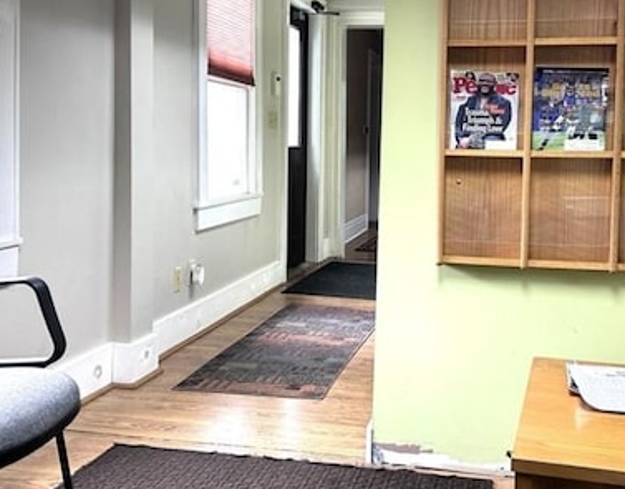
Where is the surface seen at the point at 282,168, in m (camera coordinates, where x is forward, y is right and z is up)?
(5.50, -0.21, 0.54)

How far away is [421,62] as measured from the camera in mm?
2325

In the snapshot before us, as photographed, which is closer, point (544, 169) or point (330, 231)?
point (544, 169)

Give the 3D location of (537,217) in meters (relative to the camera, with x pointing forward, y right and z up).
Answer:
(2.31, 0.67, 0.08)

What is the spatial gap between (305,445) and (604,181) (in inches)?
52.5

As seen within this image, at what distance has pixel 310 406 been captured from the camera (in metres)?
3.12

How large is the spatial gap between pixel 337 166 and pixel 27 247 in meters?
3.99

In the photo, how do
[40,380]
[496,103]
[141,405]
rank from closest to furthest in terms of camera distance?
[40,380] < [496,103] < [141,405]

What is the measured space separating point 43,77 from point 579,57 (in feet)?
5.92

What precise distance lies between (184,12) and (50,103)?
4.06 feet

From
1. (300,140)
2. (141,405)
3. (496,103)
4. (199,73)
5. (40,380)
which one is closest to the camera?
(40,380)

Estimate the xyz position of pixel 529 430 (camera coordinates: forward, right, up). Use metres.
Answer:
(1.33, 0.37, -0.31)

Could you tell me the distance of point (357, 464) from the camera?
8.43ft

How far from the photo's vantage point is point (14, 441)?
169cm

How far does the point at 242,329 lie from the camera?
4.36m

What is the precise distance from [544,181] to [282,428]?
1.32 metres

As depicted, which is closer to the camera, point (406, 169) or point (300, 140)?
point (406, 169)

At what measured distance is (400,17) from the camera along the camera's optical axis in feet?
7.62

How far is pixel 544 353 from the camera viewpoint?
2.38 m

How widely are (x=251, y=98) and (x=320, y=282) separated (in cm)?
152

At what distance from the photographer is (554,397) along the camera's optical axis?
1.50 meters

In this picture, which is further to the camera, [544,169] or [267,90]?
[267,90]

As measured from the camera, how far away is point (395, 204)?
241 centimetres
